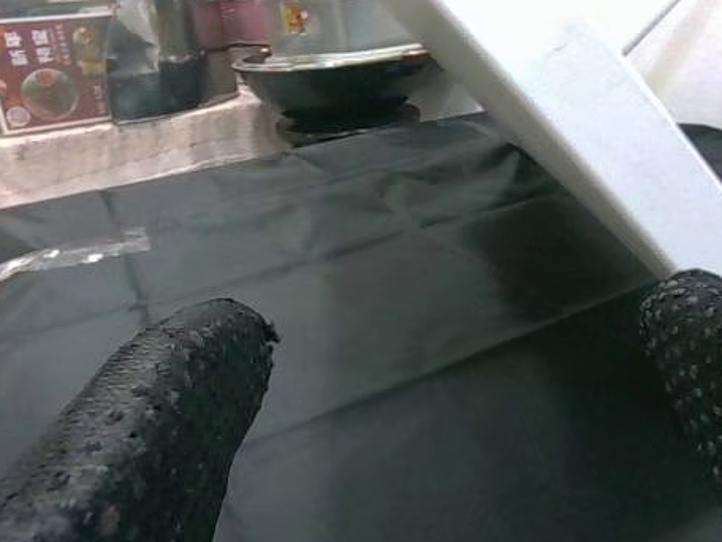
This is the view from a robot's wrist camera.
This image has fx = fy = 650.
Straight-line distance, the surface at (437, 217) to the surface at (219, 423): 0.522 m.
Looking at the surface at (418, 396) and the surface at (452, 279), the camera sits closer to the surface at (418, 396).
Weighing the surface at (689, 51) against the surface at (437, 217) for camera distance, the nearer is the surface at (437, 217).
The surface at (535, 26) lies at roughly 0.195 m from the camera.
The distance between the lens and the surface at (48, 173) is 1.206 m.
